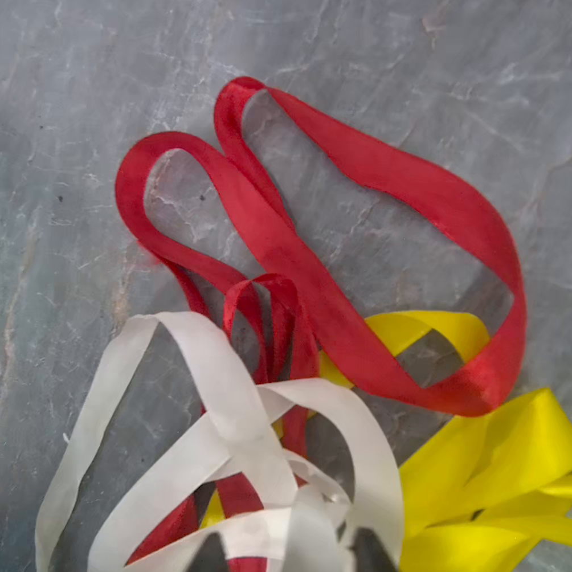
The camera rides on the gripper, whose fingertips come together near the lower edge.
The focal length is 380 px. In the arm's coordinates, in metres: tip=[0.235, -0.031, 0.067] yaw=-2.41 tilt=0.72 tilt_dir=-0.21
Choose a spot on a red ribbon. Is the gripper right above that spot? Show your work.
Red ribbon: at (370, 165)
Where the gripper would land: (361, 487)
Error right in the picture ≈ 0.006 m
Error up in the picture ≈ 0.118 m
Picture right, in the arm's axes = (cos(yaw), sin(yaw)) = (cos(-2.41), sin(-2.41)) = (-0.744, -0.668)
Picture up, in the arm's axes = (-sin(yaw), cos(yaw)) = (0.668, -0.744)
Move = error right × picture right + error up × picture up = 0.006 × (-0.744, -0.668) + 0.118 × (0.668, -0.744) = (0.074, -0.092) m
Target = tip + move = (0.235, -0.031) + (0.074, -0.092) = (0.309, -0.123) m
Length of the move = √(0.074² + (-0.092)²) = 0.118 m
Lined up (within 0.02 m)? 0.118 ≥ 0.02, so no
